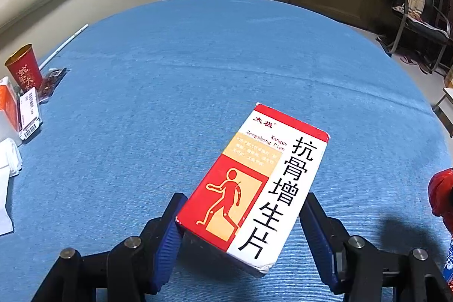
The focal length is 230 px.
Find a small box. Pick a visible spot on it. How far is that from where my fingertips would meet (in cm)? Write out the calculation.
Where the fingertips would meet: at (240, 198), depth ≈ 13.1 cm
Small box: at (245, 206), depth ≈ 9.6 cm
Ahead = object depth - fingertip depth = 9.6 - 13.1 = -3.5 cm
Right of the fingertips ≈ 0.2 cm
Down from the fingertips ≈ -0.6 cm
Straight-line distance = sqrt(ahead^2 + right^2 + down^2) = sqrt((-3.5)^2 + 0.2^2 + (-0.6)^2) = 3.6 cm
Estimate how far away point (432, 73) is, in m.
1.697
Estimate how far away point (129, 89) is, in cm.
29.8
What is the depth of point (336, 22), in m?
0.516
